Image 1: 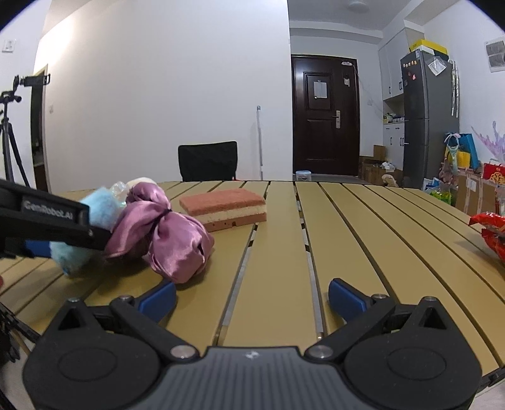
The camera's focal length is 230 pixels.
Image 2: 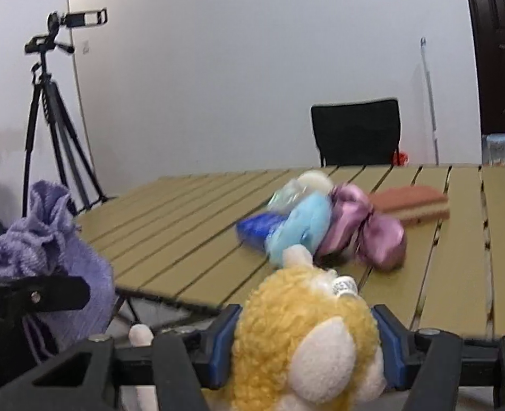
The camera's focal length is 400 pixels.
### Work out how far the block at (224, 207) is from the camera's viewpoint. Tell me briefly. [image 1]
Maybe 0.27 m.

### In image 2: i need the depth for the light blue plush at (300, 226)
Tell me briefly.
Roughly 0.38 m.

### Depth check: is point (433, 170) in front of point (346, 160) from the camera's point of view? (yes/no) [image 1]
Yes.

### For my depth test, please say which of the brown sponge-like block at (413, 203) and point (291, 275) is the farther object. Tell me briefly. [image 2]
The brown sponge-like block at (413, 203) lies farther out.

